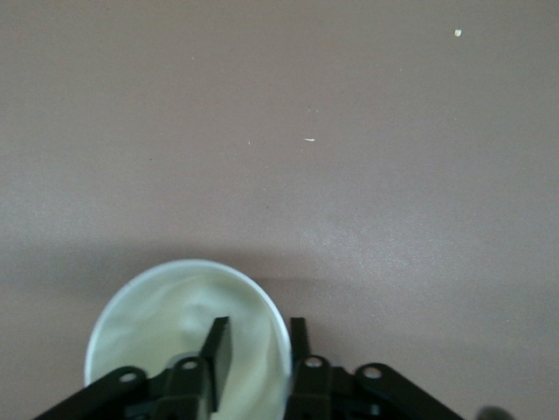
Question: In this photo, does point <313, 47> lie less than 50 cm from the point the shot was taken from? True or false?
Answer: true

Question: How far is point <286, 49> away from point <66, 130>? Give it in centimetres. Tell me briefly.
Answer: Looks like 15.5 cm.

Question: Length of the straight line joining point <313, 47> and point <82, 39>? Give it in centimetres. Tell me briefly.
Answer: My estimate is 15.7 cm.

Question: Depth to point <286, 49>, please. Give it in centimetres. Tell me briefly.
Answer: About 22.5 cm.

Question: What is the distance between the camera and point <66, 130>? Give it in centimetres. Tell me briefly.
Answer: I'd say 21.9 cm.

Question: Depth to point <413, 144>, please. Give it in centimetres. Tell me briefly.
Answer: 21.5 cm, roughly.

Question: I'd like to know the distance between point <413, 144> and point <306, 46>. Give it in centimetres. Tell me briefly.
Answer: Roughly 9.6 cm.

